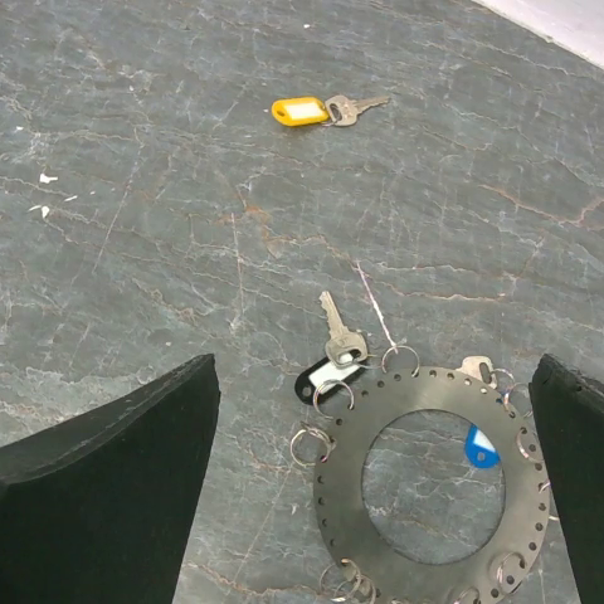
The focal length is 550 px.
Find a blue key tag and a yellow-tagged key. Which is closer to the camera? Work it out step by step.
Blue key tag: pixel (482, 446), depth ≈ 32.8 cm
Yellow-tagged key: pixel (300, 112), depth ≈ 39.2 cm
Compare the depths: 32.8 < 39.2
Closer to the camera: blue key tag
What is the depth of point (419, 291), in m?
0.363
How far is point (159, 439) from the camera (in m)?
0.109
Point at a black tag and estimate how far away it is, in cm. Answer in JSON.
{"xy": [310, 385], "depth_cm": 32.5}
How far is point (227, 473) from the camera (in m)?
0.300
